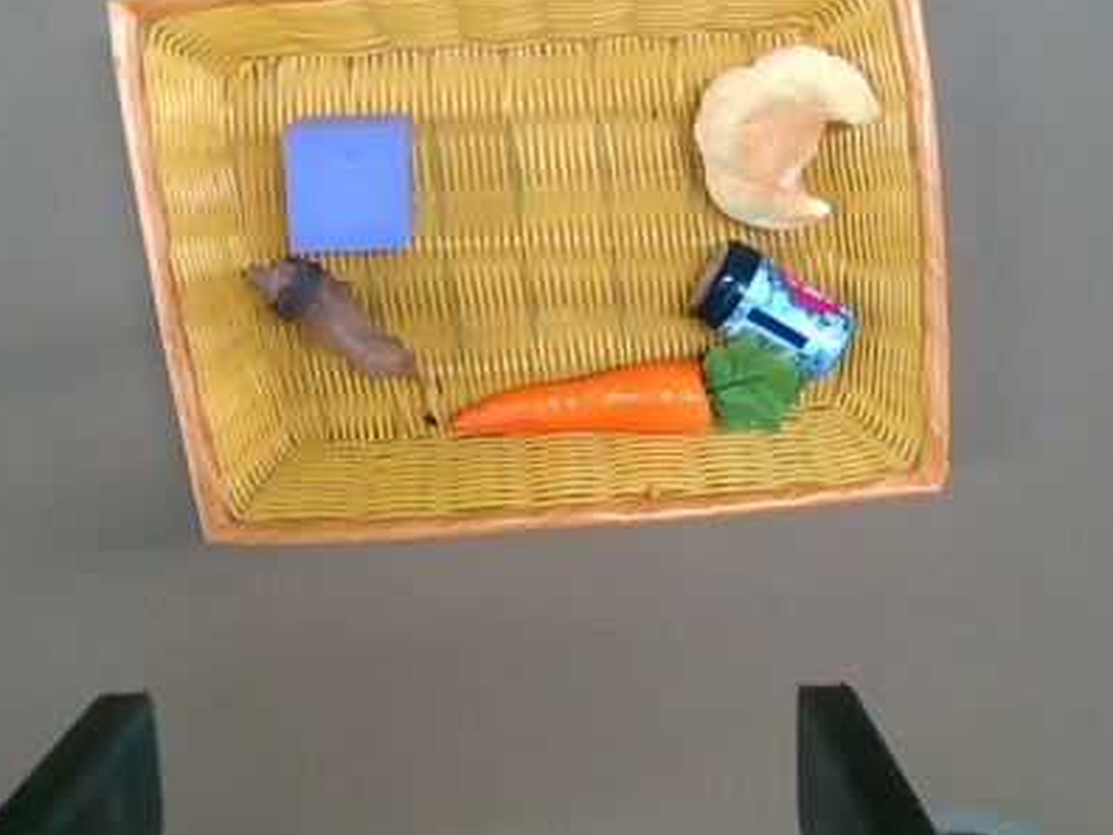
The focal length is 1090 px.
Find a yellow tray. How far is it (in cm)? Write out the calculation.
Location: (552, 77)
Endpoints: (154, 276), (941, 208)
Size in pixels = √((941 − 154)² + (276 − 208)²) = 790 px
Real size ≈ 39.3 cm
Depth = focal length × real size / size in pixels = 1090 × 39.3 / 790 = 54.2 cm
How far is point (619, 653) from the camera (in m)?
0.639
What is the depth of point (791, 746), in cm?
64.7
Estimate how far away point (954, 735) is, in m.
0.648
